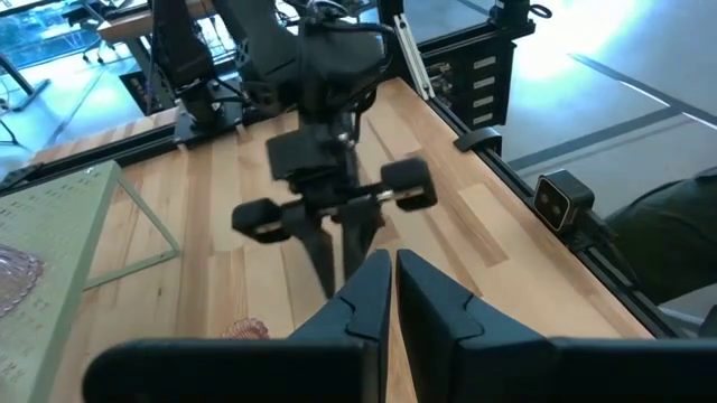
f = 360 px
Depth estimate for the spot at pixel 91,44, please. Measure in centimeters. Digits only. -> 419.5
I'd like to know the distance between the spot at pixel 590,151 and the spot at pixel 28,292. Measure in centimeters. Digits only. -> 201.7
distance from camera to the spot at pixel 216,163? Measure in centimeters. Digits only. -> 62.9
Quick sanity check: the spot at pixel 392,383 more than 20 centimeters out from the camera? -> yep
In terms of depth, which comes first from the camera: the spot at pixel 640,26 or the spot at pixel 590,151? -> spot at pixel 590,151
Distance from camera to the spot at pixel 28,292 minus distance to the spot at pixel 346,368: what is it? Measure in centimeters. Digits only. -> 23.5
